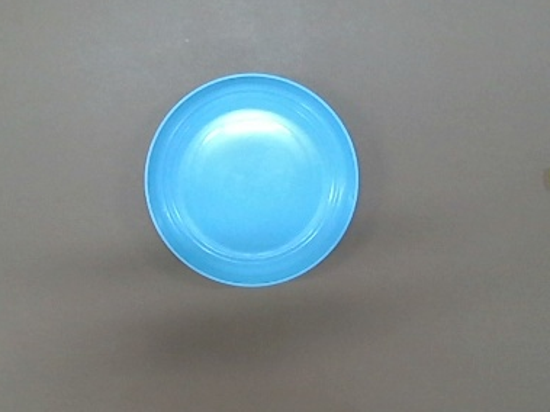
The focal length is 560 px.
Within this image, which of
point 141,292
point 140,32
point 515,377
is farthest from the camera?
point 515,377

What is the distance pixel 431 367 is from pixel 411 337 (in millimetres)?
41

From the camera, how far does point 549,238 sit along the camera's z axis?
575mm

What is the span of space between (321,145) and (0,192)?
1.027 ft

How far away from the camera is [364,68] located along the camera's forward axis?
54.0cm

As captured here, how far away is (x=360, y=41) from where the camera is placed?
21.10 inches

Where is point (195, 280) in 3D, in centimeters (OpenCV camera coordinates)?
(-8.0, 7.5, 55.6)

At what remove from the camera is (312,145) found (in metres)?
0.537

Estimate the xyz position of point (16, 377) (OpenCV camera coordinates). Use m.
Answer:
(-0.271, 0.180, 0.558)

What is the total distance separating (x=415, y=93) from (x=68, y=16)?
32.9 cm

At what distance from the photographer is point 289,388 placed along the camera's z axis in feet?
1.898

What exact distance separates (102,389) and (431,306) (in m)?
0.351

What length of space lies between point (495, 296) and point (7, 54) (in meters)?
0.529

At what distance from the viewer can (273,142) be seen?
1.763 feet

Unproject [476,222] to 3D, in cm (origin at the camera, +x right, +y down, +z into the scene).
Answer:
(19.7, 1.7, 56.8)

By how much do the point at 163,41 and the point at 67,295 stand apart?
0.265m

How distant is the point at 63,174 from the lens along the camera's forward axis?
1.748 ft

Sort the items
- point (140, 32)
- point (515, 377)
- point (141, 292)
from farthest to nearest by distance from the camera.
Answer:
1. point (515, 377)
2. point (141, 292)
3. point (140, 32)

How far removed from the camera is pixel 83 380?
1.847ft

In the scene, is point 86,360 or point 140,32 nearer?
point 140,32

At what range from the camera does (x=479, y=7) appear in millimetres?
539

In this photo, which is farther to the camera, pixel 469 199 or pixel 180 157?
pixel 469 199
